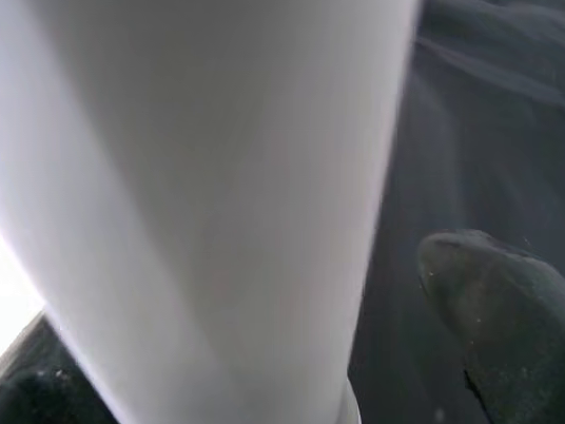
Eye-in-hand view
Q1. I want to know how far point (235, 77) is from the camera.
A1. 7.5cm

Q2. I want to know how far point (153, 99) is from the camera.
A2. 7.3cm

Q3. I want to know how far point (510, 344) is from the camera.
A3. 7.4cm

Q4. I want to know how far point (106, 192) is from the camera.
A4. 7.8cm

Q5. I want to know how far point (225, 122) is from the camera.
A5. 7.6cm

